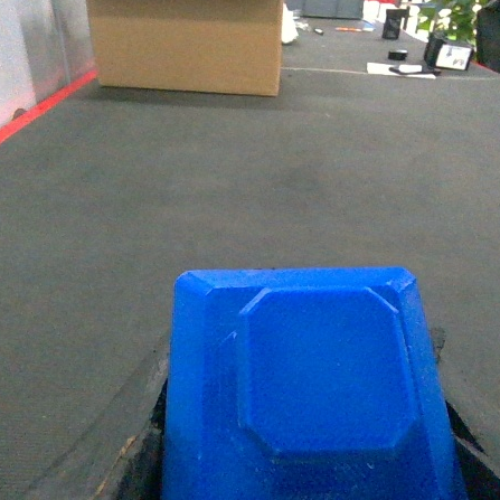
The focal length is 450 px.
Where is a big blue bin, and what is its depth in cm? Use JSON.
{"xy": [305, 394], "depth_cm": 6.5}
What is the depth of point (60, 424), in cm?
33.7
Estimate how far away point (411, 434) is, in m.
0.068
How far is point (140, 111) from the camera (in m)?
1.002
